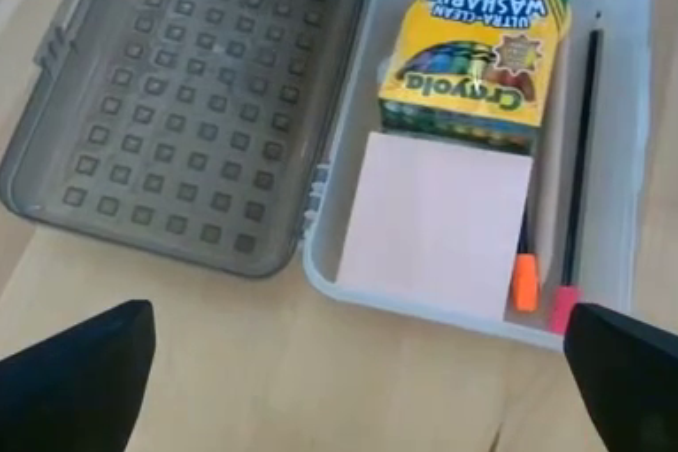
Estimate how far the case located at (615,124) sits to the left or right of the gripper tips. Give it in cm.
right by 14.1
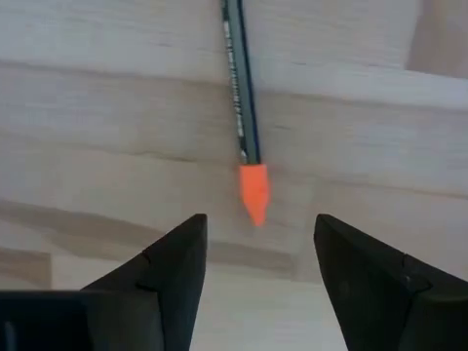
Estimate how far the green pencil located at (238,89) sits to the left or right of the gripper tips. Give it in cm.
left by 0.7
